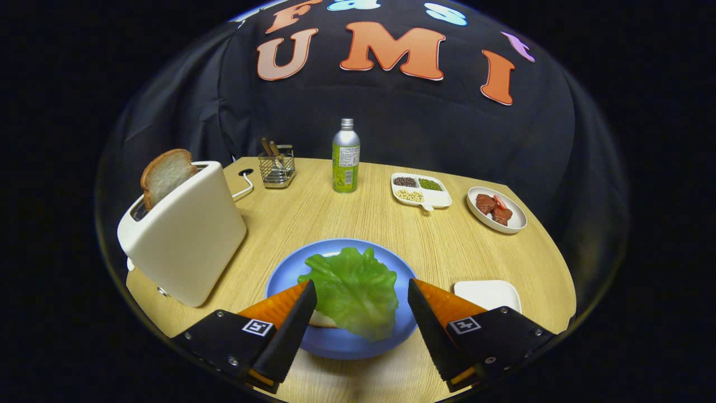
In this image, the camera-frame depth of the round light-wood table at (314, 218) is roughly 37 centimeters.
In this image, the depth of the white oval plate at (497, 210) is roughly 41 centimeters.
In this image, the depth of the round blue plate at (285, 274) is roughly 22 centimeters.
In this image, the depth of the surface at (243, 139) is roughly 76 centimeters.
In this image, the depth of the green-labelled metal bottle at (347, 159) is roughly 40 centimeters.
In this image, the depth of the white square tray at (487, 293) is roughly 22 centimeters.
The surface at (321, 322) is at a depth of 18 centimeters.
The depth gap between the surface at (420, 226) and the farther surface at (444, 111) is 14 centimeters.
